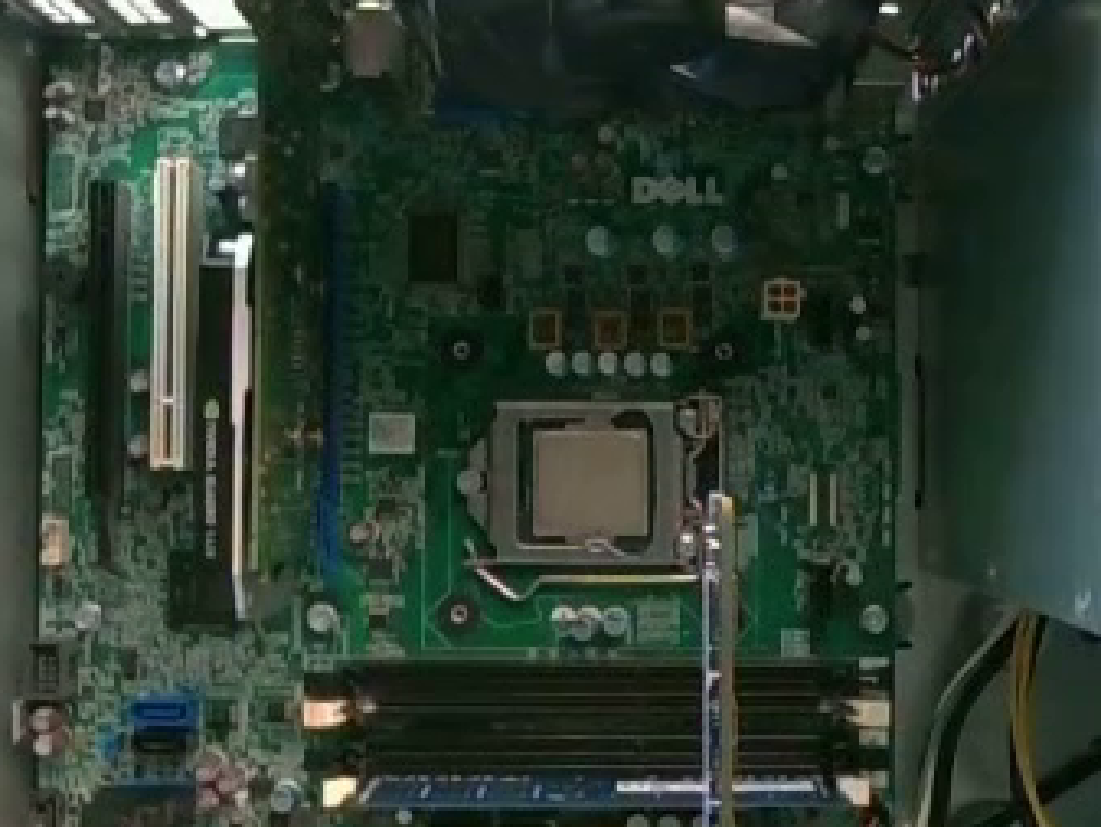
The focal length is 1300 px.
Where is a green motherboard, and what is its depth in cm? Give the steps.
Position in the image: (524, 335)
Endpoints: (42, 446), (898, 474)
Size in the image = √((898 - 42)² + (474 - 446)²) = 856 px
Physical size ≈ 24.4 cm
Distance = focal length · physical size / size in the image = 1300 · 24.4 / 856 = 37.1 cm
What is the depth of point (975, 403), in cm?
32.3
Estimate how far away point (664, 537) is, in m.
0.364
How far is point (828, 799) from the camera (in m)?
0.349
